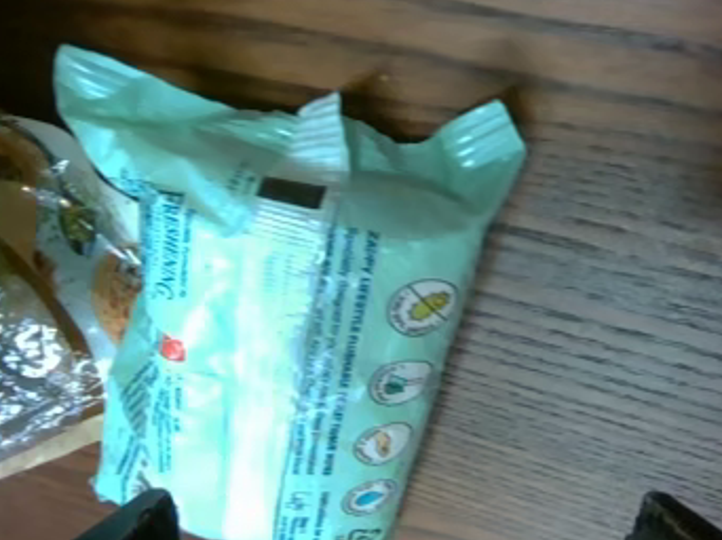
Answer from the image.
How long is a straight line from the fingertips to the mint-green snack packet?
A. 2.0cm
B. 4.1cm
B
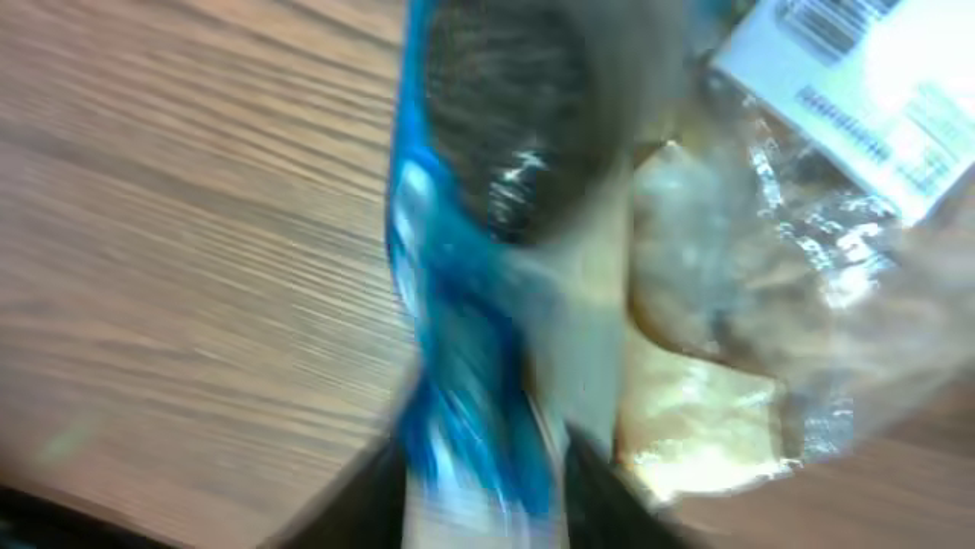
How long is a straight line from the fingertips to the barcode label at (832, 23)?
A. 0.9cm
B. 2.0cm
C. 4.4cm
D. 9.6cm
D
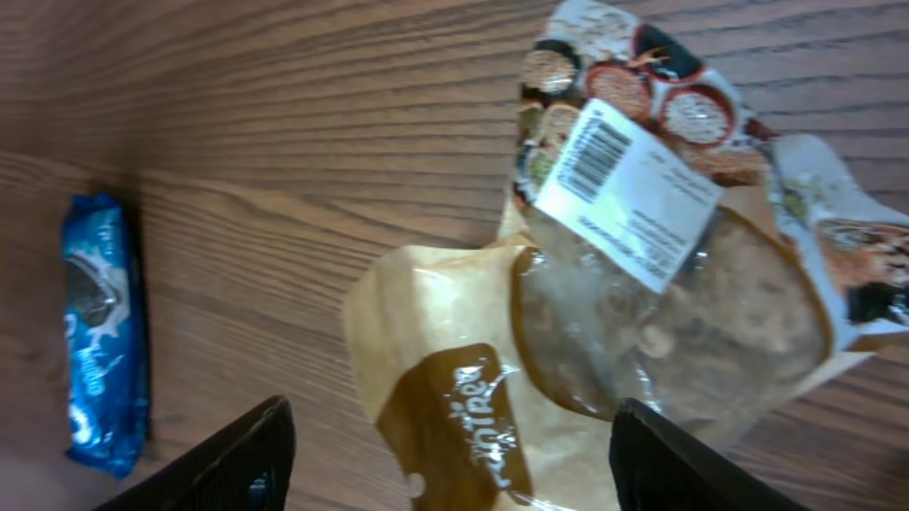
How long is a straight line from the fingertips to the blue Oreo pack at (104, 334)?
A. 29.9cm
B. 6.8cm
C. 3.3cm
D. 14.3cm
A
